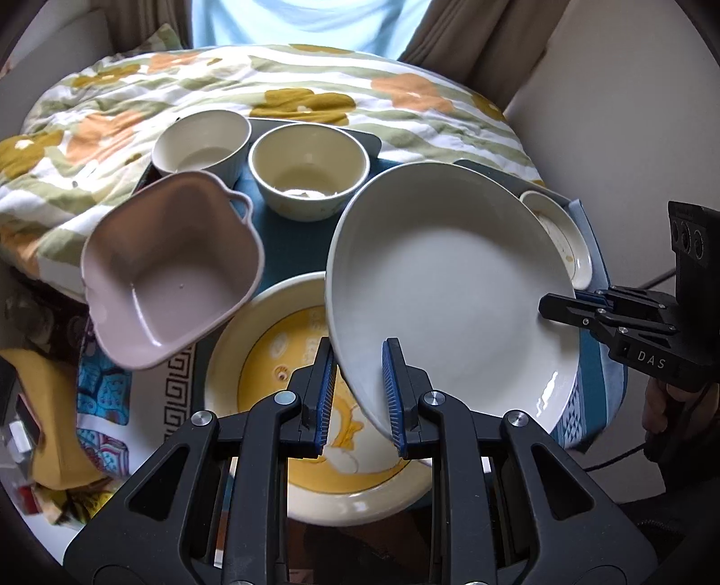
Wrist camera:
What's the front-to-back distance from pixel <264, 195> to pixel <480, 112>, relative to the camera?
about 63.0 centimetres

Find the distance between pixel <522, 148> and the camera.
about 84.1 centimetres

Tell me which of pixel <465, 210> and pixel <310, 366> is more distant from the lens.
pixel <465, 210>

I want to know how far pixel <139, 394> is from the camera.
about 16.1 centimetres

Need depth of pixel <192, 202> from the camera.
about 21.0 centimetres

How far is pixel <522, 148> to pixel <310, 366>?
about 110.7 centimetres

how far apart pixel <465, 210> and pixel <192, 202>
about 22.2 centimetres

